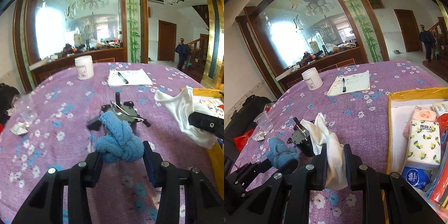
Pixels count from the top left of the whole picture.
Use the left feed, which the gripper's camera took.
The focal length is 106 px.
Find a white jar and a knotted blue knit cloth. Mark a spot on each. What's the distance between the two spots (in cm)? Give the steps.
White jar: pixel (84, 67), depth: about 42.6 cm
Knotted blue knit cloth: pixel (119, 143), depth: about 9.7 cm
Gap in the image plane: about 30.4 cm
Depth gap = 42.6 - 9.7 = 32.9 cm
Straight-line distance = sqrt(gap in the image plane^2 + depth gap^2) = sqrt(30.4^2 + 32.9^2) = 44.8 cm
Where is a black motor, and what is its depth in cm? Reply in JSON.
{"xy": [124, 112], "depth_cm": 17.3}
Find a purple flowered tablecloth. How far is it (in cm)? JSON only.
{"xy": [63, 110], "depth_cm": 27.7}
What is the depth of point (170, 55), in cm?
402.9
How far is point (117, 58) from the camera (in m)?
1.062
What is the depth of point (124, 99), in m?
0.313
